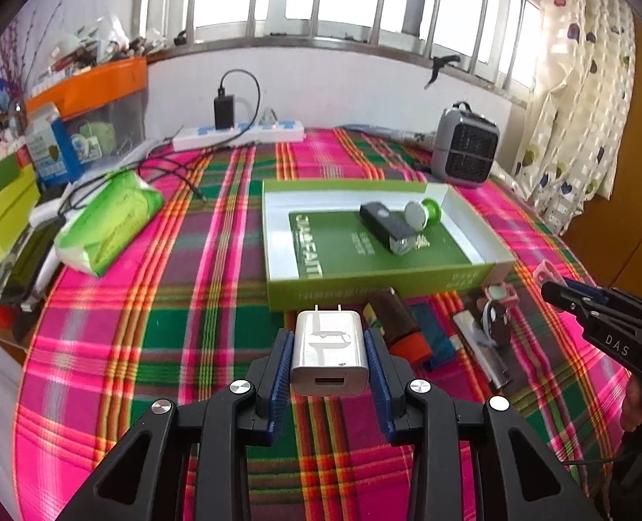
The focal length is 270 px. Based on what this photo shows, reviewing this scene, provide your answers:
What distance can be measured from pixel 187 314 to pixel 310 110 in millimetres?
531

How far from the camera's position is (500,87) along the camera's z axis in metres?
0.519

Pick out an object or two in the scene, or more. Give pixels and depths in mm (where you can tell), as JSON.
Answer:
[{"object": "green wipes pack", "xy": [107, 224], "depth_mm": 208}, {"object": "white USB charger plug", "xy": [330, 356], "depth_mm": 100}, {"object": "green box", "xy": [496, 256]}, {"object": "power strip", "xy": [245, 138], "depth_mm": 442}]

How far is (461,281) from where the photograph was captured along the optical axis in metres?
0.217

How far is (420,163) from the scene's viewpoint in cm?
44.1

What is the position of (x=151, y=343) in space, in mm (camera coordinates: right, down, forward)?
(-127, 61, 163)

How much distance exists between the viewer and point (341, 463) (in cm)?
12.1

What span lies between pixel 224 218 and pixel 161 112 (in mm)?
459

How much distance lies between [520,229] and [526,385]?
10.97 inches

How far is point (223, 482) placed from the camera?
0.040 m

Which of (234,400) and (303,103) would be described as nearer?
(234,400)

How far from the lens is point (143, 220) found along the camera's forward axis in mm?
244

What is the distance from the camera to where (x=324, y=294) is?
0.190 metres

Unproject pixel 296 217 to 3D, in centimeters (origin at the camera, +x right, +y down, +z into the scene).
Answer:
(-2.6, -4.5, 28.2)

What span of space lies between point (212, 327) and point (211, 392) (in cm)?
5.1

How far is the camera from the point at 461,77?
1.611ft

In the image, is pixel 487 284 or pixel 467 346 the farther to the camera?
pixel 487 284
